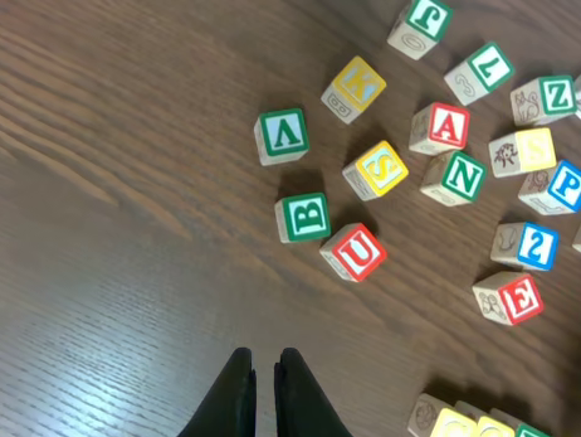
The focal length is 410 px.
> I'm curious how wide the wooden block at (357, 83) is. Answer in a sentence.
Edge to edge, the wooden block at (357, 83) spans 3.9 cm.
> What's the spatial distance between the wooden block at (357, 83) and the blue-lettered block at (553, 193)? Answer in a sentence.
Between the wooden block at (357, 83) and the blue-lettered block at (553, 193), the distance is 17.2 cm.
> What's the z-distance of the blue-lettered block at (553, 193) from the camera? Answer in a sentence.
The camera's distance to the blue-lettered block at (553, 193) comes out to 30.6 cm.
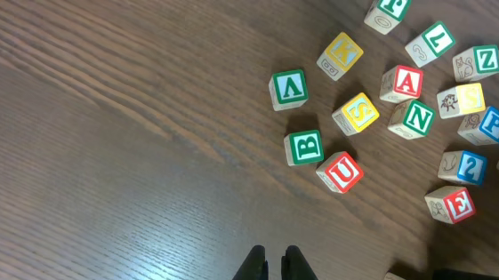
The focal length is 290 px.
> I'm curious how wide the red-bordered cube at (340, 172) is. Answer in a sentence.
Edge to edge, the red-bordered cube at (340, 172) spans 3.4 cm.
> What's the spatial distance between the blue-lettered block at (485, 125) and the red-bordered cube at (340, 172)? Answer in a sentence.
Between the blue-lettered block at (485, 125) and the red-bordered cube at (340, 172), the distance is 16.8 cm.
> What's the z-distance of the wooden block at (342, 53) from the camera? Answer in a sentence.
The camera's distance to the wooden block at (342, 53) comes out to 28.5 cm.
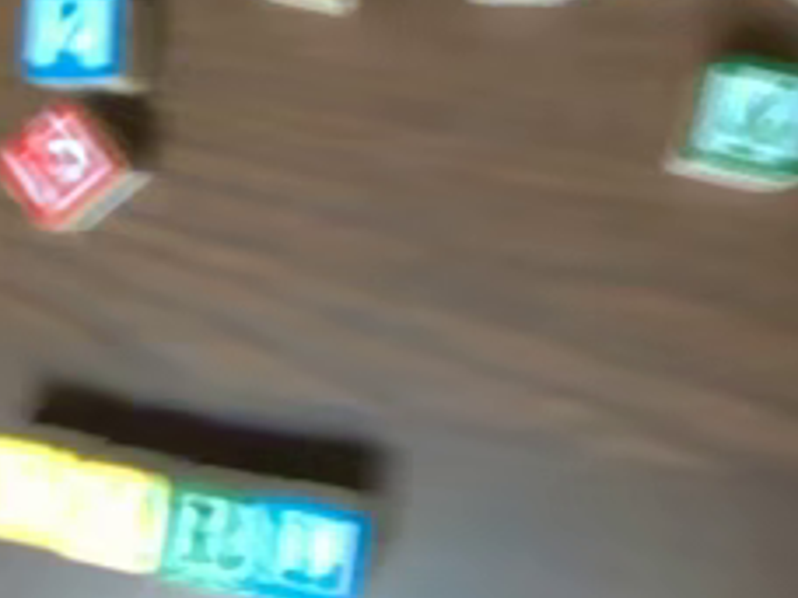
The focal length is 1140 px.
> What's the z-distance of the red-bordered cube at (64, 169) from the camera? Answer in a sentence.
The camera's distance to the red-bordered cube at (64, 169) comes out to 35.2 cm.
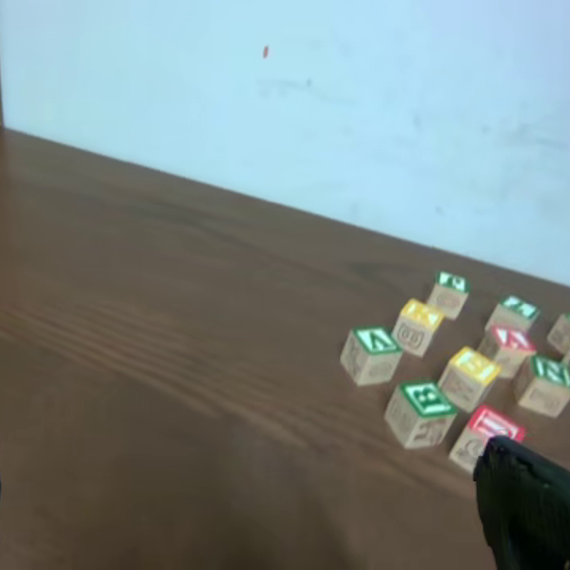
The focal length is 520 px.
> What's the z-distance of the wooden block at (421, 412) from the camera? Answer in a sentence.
The camera's distance to the wooden block at (421, 412) comes out to 32.4 cm.
